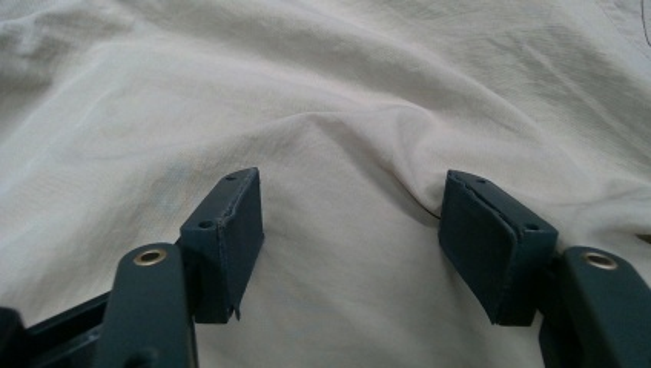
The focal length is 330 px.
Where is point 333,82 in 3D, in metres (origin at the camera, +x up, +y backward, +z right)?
(0.048, -0.157, 0.004)

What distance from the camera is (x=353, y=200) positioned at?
0.12m

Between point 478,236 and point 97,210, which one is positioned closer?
point 478,236

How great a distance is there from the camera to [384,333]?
0.404 feet

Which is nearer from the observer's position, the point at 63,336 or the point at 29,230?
the point at 63,336

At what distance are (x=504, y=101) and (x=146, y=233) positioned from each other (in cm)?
15.2

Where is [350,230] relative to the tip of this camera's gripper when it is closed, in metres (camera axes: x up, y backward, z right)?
(-0.010, -0.006, 0.000)

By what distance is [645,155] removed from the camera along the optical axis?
121 millimetres

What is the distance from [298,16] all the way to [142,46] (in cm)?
8.3

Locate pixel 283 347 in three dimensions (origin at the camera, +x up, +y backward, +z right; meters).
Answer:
(-0.064, -0.130, -0.016)

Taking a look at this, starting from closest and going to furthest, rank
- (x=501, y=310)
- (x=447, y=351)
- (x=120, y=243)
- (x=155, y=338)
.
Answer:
(x=155, y=338), (x=501, y=310), (x=447, y=351), (x=120, y=243)

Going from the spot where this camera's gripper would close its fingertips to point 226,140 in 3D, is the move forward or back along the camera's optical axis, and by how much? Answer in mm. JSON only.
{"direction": "forward", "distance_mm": 22}

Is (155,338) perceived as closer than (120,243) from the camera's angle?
Yes

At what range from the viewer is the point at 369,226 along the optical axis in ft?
0.39

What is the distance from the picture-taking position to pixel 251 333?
0.394 ft

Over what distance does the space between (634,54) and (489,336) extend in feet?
0.48

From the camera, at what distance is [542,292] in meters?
0.07

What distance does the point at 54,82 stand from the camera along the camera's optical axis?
0.17 metres

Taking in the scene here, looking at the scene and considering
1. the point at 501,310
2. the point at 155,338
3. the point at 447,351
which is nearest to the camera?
the point at 155,338

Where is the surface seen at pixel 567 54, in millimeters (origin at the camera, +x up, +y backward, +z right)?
(59, -150, 110)

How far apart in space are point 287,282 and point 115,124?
109 mm

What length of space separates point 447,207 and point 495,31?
0.359 feet

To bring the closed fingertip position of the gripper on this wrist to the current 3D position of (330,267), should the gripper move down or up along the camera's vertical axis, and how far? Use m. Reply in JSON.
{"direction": "down", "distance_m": 0.023}

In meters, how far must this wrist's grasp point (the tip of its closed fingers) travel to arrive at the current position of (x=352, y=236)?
0.01

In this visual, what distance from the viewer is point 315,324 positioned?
0.13m

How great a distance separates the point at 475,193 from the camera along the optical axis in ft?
0.29

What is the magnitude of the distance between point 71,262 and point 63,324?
66 mm
